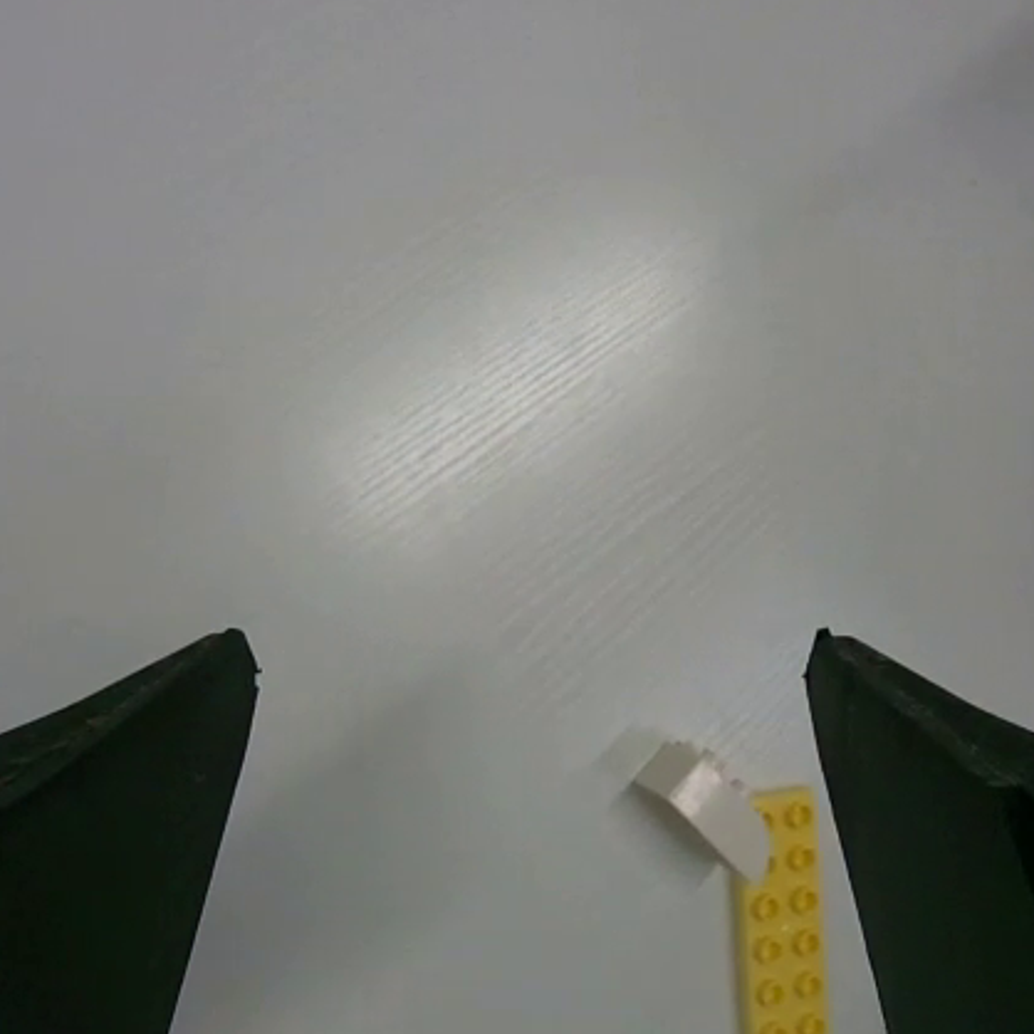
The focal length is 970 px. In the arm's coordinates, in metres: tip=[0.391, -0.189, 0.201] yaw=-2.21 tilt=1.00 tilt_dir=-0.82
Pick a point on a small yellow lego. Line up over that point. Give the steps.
Small yellow lego: pixel (777, 911)
Going straight down, the gripper lands at: (400, 645)
Offset right in the picture ≈ 0.139 m
Offset up in the picture ≈ -0.100 m
Picture right, in the arm's axes = (cos(yaw), sin(yaw)) = (cos(-2.21), sin(-2.21)) = (-0.597, -0.803)
Picture up, in the arm's axes = (-sin(yaw), cos(yaw)) = (0.803, -0.597)
Move = offset right × picture right + offset up × picture up = 0.139 × (-0.597, -0.803) + (-0.100) × (0.803, -0.597) = (-0.163, -0.052) m
New position = tip + move = (0.391, -0.189) + (-0.163, -0.052) = (0.228, -0.241) m
Distance to move = √((-0.163)² + (-0.052)²) = 0.171 m
Lined up to begin with (within 0.02 m)? 0.171 ≥ 0.02, so no
